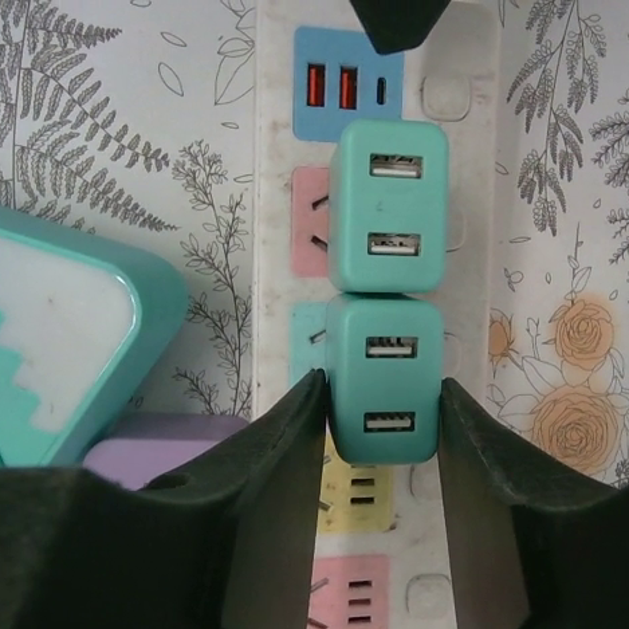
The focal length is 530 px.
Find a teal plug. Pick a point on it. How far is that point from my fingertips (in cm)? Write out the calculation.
Where the fingertips would meet: at (381, 387), depth ~ 14.9 cm
Teal plug: at (389, 164), depth ~ 12.3 cm
Ahead = object depth - fingertip depth = 12.3 - 14.9 = -2.6 cm
Right of the fingertips ~ 0.2 cm
Down from the fingertips ~ -5.5 cm
Straight-line distance = sqrt(ahead**2 + right**2 + down**2) = sqrt((-2.6)**2 + 0.2**2 + (-5.5)**2) = 6.1 cm
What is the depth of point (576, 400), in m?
0.217
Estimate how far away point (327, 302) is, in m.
0.167
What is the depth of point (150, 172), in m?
0.183
